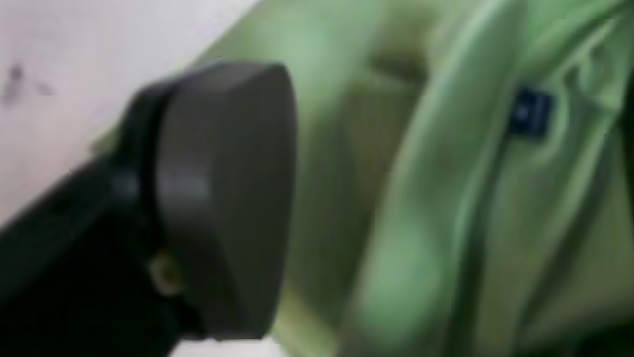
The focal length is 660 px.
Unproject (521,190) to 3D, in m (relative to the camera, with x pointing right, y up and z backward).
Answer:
(0.060, -0.004, -0.186)

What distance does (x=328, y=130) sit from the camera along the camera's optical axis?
8.58 inches

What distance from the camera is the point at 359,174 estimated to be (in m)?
0.214

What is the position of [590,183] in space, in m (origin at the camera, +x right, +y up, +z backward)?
(0.079, -0.002, -0.179)

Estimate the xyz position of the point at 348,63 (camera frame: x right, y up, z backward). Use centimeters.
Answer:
(1.1, 3.8, -22.0)

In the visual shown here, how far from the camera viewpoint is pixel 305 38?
22.4 centimetres

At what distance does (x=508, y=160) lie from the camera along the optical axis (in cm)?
18.8

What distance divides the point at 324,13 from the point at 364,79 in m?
0.027

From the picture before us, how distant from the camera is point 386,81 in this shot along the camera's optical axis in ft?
0.705

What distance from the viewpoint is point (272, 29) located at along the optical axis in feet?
0.749

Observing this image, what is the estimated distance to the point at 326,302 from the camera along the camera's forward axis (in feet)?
0.689

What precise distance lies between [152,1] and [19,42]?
49 millimetres

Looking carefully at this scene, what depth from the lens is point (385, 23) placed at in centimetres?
21.8

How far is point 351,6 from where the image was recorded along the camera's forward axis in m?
0.223
